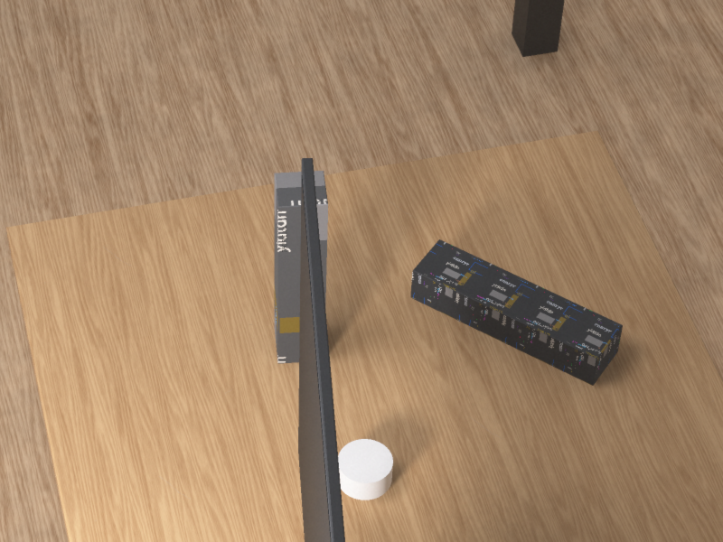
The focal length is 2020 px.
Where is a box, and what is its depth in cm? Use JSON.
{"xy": [516, 312], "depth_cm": 187.3}
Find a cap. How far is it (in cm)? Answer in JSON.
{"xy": [365, 469], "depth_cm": 176.2}
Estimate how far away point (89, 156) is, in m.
3.258
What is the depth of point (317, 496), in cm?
137.5
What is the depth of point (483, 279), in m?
1.899
